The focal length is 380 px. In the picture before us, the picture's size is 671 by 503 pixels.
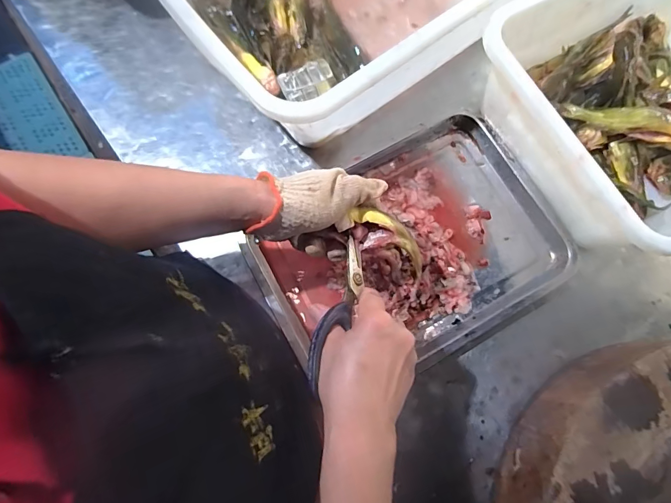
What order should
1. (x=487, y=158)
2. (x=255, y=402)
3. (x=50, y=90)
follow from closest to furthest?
(x=255, y=402) < (x=487, y=158) < (x=50, y=90)

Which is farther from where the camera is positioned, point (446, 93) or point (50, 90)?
point (50, 90)

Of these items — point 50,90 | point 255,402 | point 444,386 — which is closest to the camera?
point 255,402

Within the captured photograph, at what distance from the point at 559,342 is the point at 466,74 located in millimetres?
368

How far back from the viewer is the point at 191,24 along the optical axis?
0.386 m

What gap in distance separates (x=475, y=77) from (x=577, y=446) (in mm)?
447

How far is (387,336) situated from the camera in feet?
0.919

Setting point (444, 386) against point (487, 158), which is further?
point (487, 158)

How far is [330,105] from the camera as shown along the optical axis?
0.359 meters

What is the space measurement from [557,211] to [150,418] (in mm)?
446

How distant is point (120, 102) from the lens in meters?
0.526

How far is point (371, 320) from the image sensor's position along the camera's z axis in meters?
0.289

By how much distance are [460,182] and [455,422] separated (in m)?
0.288

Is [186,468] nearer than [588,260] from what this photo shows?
Yes

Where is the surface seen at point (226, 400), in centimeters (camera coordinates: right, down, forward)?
(-6.2, 8.7, 22.6)

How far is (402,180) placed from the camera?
478 mm

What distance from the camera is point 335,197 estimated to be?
1.078 ft

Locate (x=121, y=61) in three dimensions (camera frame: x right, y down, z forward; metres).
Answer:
(-0.287, -0.258, 0.537)

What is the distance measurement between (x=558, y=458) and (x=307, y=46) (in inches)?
21.28

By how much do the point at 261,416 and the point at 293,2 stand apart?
1.720 feet

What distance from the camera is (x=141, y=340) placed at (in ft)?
0.636

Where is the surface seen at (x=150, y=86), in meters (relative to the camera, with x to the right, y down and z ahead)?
(-0.245, -0.222, 0.529)

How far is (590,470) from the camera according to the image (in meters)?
0.297
